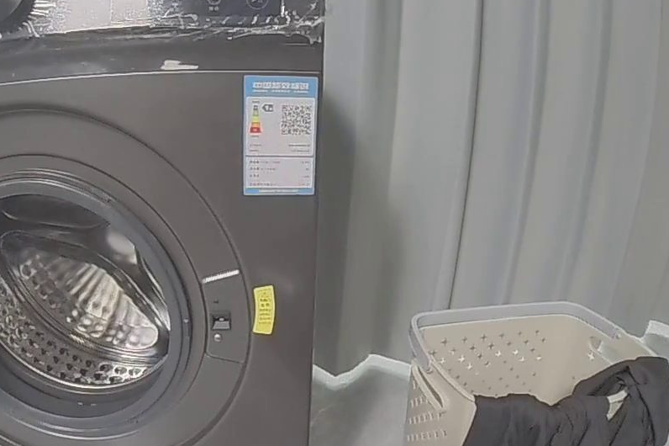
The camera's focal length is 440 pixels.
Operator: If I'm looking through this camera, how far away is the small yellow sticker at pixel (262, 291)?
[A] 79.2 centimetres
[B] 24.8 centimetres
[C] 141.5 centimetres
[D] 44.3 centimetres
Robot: [D] 44.3 centimetres
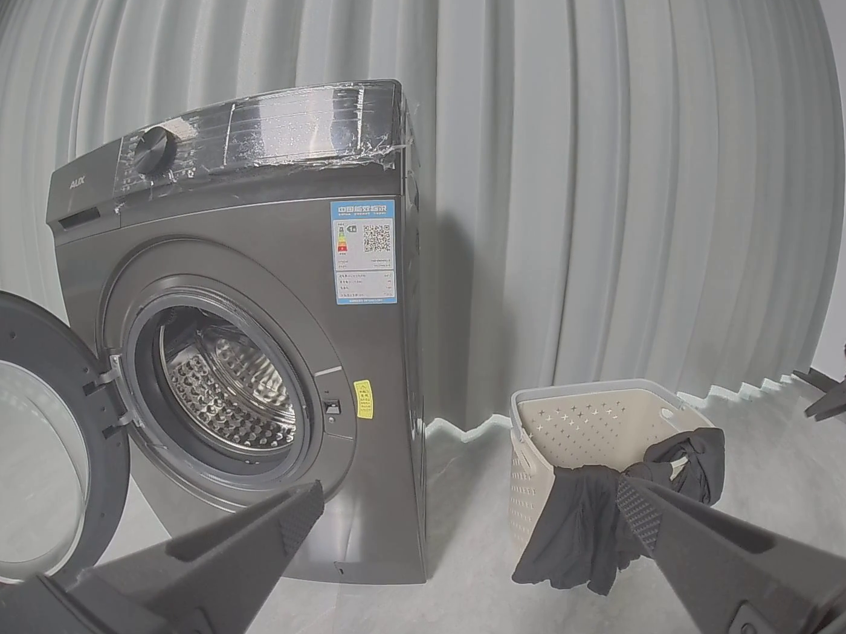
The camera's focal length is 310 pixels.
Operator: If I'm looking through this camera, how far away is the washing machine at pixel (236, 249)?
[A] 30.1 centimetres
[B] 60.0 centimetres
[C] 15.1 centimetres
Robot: [A] 30.1 centimetres
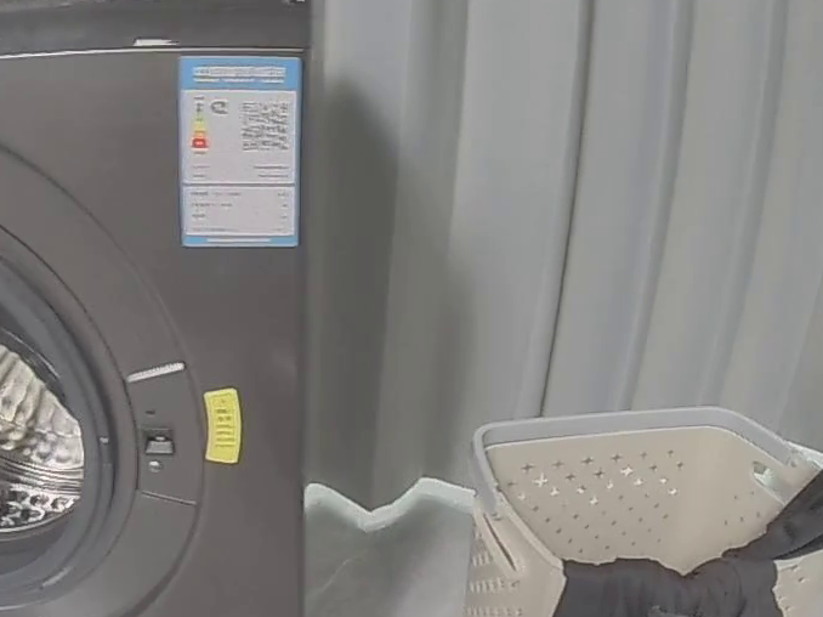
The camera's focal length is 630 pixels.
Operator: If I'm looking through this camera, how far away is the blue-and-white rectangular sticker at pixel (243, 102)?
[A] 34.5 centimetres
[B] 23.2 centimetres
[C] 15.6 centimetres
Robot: [A] 34.5 centimetres
